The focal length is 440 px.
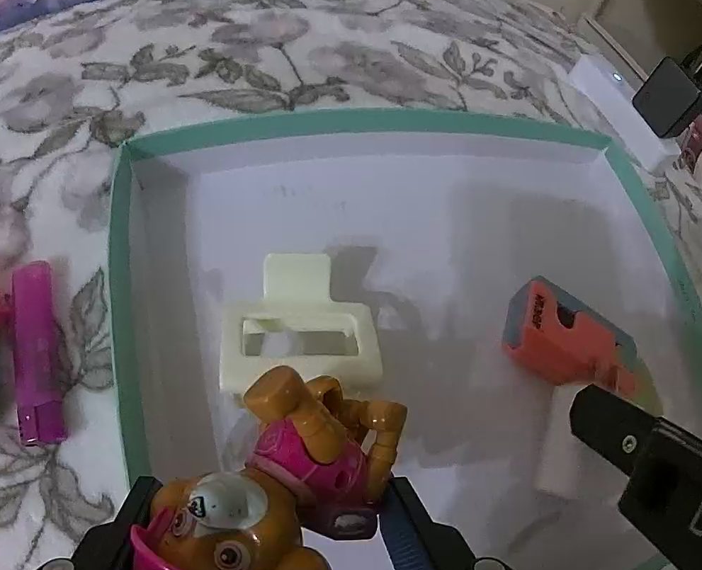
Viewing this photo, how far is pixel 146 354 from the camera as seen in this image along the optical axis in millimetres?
149

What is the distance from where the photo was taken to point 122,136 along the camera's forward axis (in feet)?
0.66

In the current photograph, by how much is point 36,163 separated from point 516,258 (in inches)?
10.06

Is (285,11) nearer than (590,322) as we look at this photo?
No

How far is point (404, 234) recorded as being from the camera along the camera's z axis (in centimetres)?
20.0

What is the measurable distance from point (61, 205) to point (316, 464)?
180 mm

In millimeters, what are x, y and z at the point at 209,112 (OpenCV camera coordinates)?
(-72, -98, 218)

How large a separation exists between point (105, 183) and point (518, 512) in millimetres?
241

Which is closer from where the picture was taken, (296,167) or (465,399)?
(465,399)

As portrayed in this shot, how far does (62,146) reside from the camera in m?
0.20

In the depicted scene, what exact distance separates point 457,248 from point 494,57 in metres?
0.22

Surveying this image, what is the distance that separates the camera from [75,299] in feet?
0.52

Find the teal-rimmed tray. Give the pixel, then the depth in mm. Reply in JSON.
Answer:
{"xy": [122, 313], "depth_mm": 136}

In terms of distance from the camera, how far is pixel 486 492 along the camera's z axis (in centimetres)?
15.3

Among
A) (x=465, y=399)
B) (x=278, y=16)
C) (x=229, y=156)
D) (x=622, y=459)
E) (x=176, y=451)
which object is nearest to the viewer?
(x=622, y=459)

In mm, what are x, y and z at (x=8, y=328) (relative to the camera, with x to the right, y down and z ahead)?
(-145, 12, 144)

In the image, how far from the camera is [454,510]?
5.80 inches

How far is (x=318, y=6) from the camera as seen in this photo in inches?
11.96
